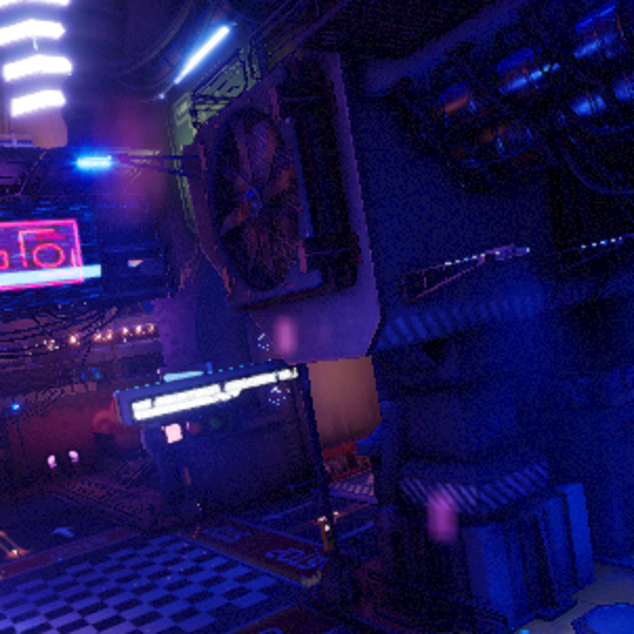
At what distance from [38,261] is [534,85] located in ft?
76.6

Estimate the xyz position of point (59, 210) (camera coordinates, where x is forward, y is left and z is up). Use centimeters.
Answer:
(2960, 1063, 415)

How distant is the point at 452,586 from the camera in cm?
1587

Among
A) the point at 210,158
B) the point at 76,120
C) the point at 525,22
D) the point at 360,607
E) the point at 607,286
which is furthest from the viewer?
the point at 76,120

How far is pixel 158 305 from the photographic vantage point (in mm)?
36077

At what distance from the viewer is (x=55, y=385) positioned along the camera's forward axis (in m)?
51.4

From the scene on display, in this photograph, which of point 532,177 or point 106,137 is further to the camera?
point 106,137

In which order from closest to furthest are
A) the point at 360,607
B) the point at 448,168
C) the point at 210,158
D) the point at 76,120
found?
the point at 448,168
the point at 210,158
the point at 360,607
the point at 76,120

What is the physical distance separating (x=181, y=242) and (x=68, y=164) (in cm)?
627

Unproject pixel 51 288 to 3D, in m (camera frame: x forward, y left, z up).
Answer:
(29.92, 11.29, 0.97)

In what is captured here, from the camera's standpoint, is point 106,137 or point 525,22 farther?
point 106,137

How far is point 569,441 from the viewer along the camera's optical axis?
18652 millimetres

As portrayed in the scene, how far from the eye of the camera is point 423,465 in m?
17.2

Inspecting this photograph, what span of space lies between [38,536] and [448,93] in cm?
3078

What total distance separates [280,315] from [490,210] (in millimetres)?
5454

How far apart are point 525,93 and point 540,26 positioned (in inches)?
63.1

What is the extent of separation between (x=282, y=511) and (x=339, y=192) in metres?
20.4

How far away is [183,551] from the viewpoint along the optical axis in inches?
1060

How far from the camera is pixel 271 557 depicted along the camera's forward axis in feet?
79.2

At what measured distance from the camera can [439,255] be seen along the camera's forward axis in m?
14.5

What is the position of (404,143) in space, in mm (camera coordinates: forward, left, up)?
(14257, -1816, 3406)

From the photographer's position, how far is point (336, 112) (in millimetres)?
13701

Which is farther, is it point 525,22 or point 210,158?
point 210,158
